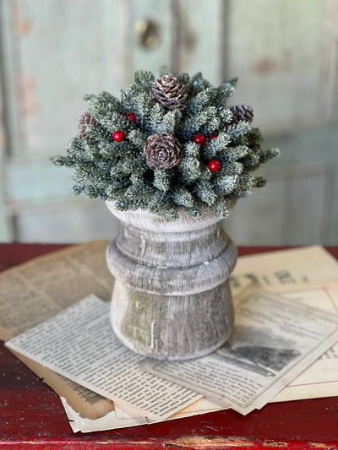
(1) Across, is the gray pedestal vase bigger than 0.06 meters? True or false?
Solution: True.
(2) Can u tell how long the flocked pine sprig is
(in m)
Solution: 0.195
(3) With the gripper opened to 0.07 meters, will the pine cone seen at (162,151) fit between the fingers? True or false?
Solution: True.
